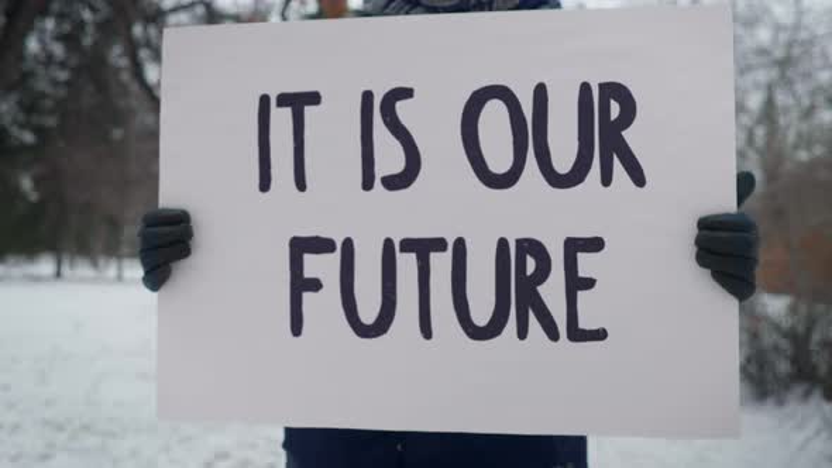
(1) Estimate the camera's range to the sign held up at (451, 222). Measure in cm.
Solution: 96.8 centimetres
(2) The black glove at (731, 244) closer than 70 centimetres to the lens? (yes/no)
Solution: no
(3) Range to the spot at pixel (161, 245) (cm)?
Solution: 98.4 centimetres
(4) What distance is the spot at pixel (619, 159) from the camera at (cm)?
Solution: 95.2 centimetres
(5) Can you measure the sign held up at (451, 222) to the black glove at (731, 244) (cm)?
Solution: 31.2 centimetres
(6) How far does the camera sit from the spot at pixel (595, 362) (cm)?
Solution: 94.9 centimetres
